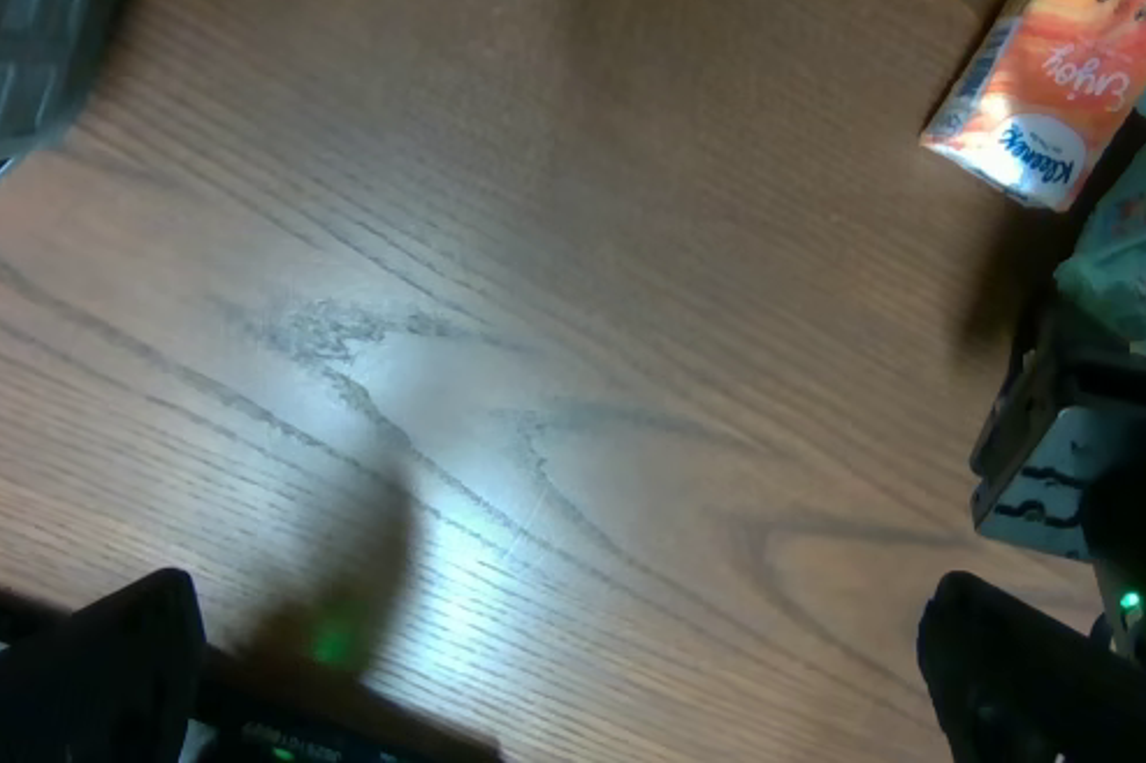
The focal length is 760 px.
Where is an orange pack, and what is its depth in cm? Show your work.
Pixel: (1082, 35)
Opposite edges: (987, 39), (1121, 122)
Span in the image = sqrt((1121 - 987)^2 + (122 - 39)^2) = 158 px
True span: about 5.4 cm
Distance = focal length * true span / span in the image = 760 * 5.4 / 158 = 26.0 cm
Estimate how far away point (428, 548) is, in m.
0.334
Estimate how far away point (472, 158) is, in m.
0.287
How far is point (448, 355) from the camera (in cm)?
30.9
